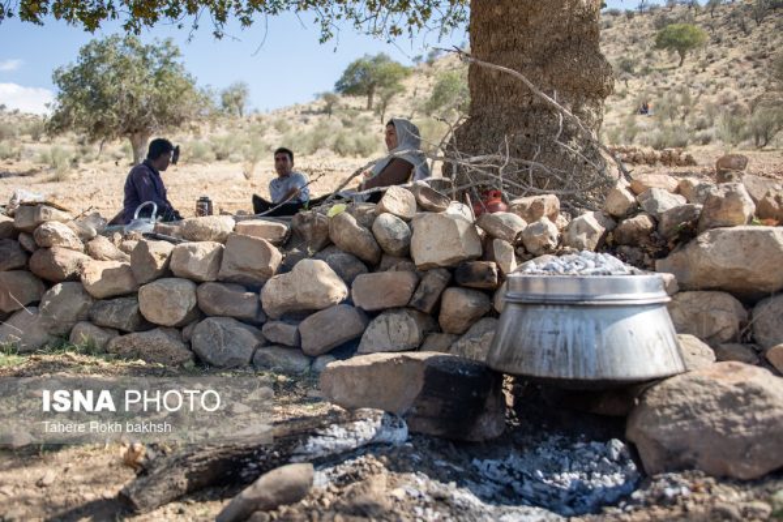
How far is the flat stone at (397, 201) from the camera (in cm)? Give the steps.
Endpoints: (381, 198), (417, 211)
True size ≈ 24.4 cm
Size in the image = √((417 − 381)² + (211 − 198)²) = 38 px
Focal length ≈ 750 px
Distance = focal length × true size / size in the image = 750 × 24.4 / 38 = 481.6 cm
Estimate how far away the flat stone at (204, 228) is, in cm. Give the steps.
Endpoints: (180, 229), (234, 228)
True size ≈ 36.6 cm
Size in the image = √((234 − 180)² + (229 − 228)²) = 54 px
Distance = focal length × true size / size in the image = 750 × 36.6 / 54 = 508.3 cm
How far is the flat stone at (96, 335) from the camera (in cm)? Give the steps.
Endpoints: (70, 331), (109, 344)
True size ≈ 27.6 cm
Size in the image = √((109 − 70)² + (344 − 331)²) = 41 px
Distance = focal length × true size / size in the image = 750 × 27.6 / 41 = 504.9 cm
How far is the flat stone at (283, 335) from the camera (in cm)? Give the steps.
Endpoints: (261, 329), (300, 337)
True size ≈ 25.1 cm
Size in the image = √((300 − 261)² + (337 − 329)²) = 40 px
Distance = focal length × true size / size in the image = 750 × 25.1 / 40 = 470.6 cm
